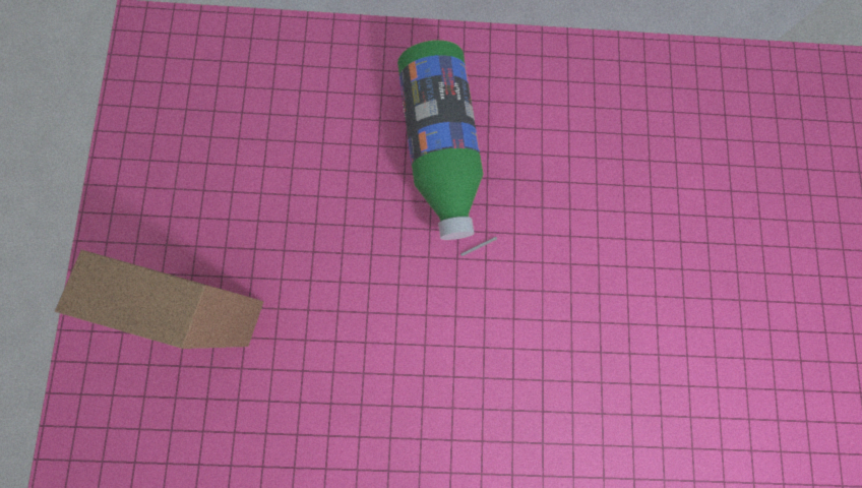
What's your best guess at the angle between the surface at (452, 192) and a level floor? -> 29°.
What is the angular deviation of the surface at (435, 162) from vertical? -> 66°.
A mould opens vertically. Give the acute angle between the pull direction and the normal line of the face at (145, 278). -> 0°.
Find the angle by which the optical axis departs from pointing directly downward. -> 11°.
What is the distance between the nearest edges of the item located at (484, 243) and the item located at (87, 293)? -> 18.4 cm.
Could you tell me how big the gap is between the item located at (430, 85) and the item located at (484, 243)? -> 1.8 cm.
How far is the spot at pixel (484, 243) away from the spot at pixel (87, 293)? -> 30.9 cm.
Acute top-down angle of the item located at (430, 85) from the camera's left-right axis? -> 82°.
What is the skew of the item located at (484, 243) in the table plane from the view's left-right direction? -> 27°.
